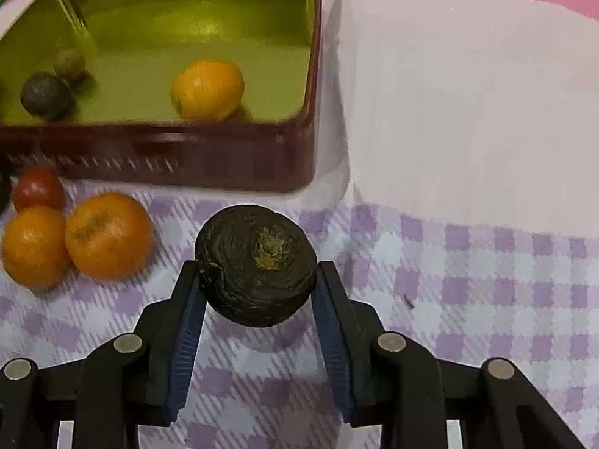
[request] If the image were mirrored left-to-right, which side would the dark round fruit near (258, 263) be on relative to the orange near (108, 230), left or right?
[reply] left
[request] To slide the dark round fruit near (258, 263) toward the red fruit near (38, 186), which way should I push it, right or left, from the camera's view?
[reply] left
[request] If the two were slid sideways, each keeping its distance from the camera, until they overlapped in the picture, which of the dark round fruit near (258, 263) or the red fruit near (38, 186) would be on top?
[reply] the dark round fruit
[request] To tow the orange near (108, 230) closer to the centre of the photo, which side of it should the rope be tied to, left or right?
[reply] right
